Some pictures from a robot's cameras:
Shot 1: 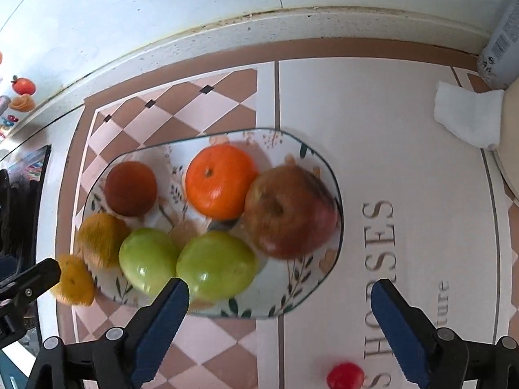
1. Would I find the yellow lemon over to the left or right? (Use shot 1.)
left
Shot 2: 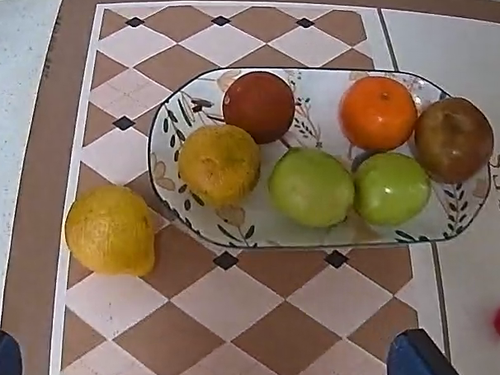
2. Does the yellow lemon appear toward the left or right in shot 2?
left
